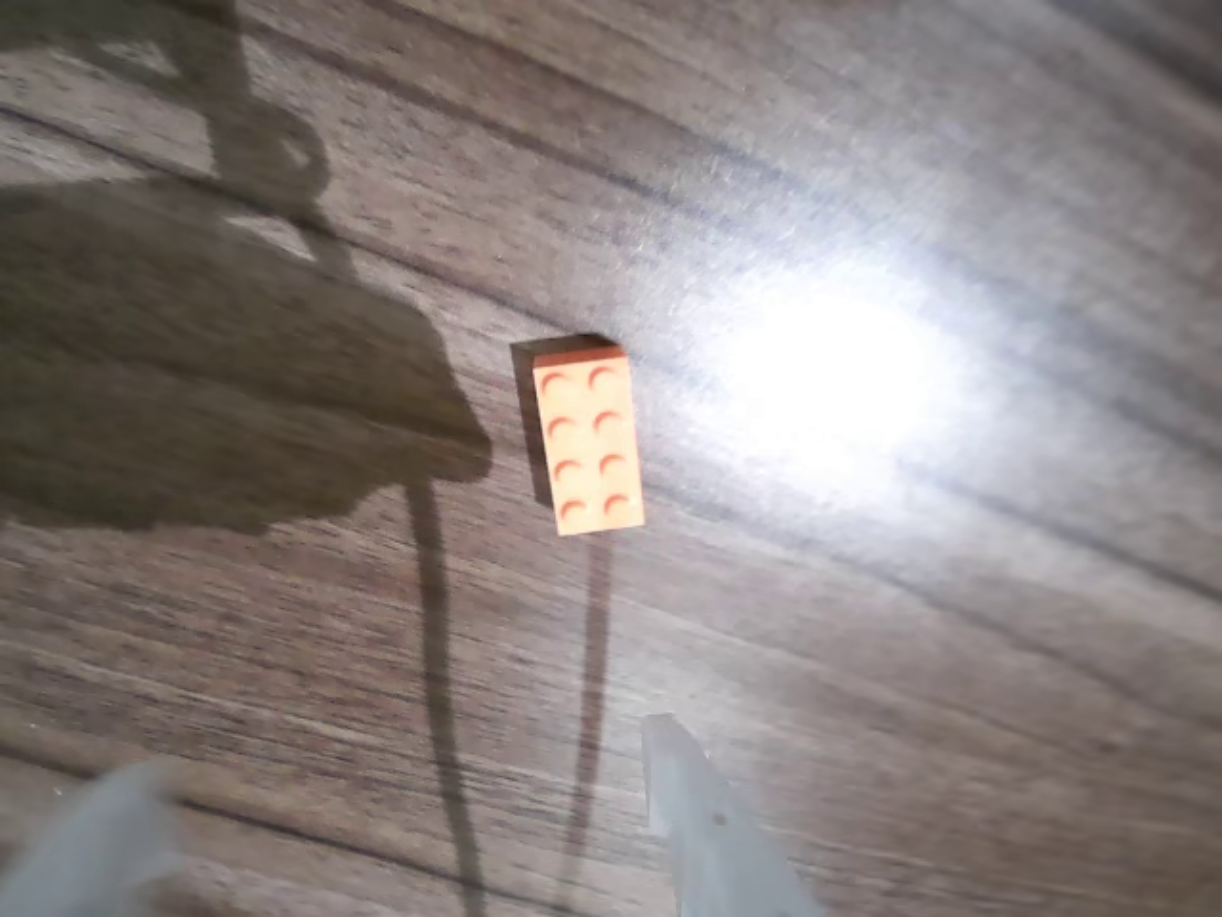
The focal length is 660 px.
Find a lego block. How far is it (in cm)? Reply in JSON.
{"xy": [589, 438], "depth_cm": 12.4}
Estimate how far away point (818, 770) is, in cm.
17.2
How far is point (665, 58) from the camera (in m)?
0.112
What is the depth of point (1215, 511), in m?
0.152
